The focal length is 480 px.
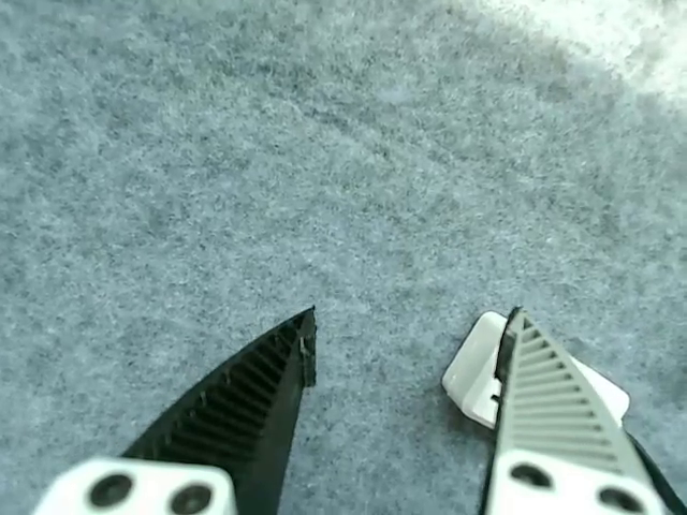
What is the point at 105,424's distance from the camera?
14.7 cm

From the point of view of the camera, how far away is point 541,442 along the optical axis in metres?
0.083

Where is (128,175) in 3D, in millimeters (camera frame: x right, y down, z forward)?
(-60, -23, 136)

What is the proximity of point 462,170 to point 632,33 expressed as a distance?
60 millimetres

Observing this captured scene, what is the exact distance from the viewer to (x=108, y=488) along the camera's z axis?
0.073 meters

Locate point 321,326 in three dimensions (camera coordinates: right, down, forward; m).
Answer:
(-0.007, 0.021, 0.146)

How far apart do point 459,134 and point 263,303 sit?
0.075 m

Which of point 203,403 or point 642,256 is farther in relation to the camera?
point 642,256

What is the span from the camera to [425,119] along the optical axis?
13.7 centimetres

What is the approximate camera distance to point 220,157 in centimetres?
13.6

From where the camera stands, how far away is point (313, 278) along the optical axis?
0.143m

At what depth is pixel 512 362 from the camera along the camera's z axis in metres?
0.106

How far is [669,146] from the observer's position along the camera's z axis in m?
0.141

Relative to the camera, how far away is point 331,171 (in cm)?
13.8

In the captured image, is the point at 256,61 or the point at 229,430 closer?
the point at 229,430

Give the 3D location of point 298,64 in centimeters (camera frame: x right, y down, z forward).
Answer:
(-1.2, -5.3, 13.3)

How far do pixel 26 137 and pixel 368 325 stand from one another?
10.9 cm

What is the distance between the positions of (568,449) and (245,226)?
97 mm

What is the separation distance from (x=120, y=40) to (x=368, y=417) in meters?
0.129
